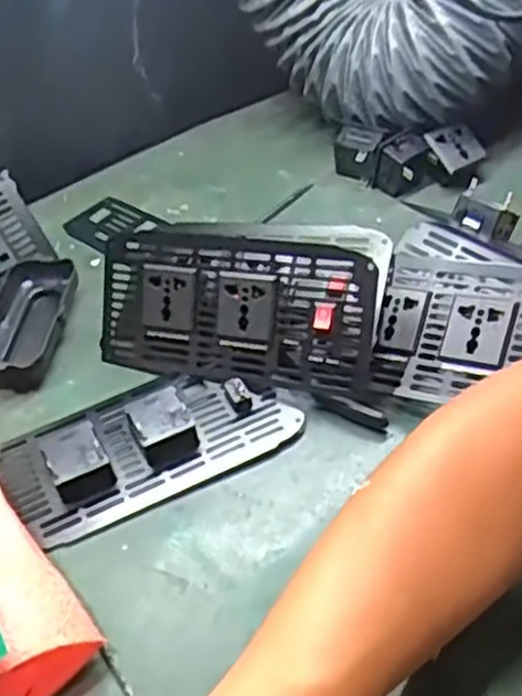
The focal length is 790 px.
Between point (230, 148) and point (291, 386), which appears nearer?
point (291, 386)

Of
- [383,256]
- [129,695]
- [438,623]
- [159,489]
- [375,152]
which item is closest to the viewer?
[438,623]

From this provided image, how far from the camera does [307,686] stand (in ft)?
0.91

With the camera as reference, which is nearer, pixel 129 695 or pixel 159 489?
pixel 129 695

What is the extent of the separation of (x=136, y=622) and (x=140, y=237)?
0.825ft

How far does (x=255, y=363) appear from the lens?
51.1 cm

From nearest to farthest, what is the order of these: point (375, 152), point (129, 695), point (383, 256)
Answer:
point (129, 695), point (383, 256), point (375, 152)

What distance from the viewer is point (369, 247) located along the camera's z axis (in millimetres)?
523

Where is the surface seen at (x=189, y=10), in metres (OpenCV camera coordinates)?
(-0.059, -0.272, 0.677)

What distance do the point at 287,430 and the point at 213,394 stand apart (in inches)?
2.21

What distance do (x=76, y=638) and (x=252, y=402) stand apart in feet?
0.62

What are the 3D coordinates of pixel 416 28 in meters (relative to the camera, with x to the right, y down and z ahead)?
(0.115, -0.234, 0.613)

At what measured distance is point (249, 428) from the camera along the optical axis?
0.49m

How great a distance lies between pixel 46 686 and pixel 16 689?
1.5 centimetres

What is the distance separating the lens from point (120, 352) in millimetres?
547

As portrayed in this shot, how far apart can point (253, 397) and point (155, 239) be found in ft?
0.41

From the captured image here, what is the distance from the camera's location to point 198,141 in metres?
0.73

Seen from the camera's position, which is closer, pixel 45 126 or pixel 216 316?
pixel 216 316

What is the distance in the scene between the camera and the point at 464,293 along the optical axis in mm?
486

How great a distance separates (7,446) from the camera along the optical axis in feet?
1.64

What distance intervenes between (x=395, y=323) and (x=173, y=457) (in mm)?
163

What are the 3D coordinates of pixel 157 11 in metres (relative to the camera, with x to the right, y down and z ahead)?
(-0.085, -0.271, 0.676)

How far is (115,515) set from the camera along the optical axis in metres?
0.46
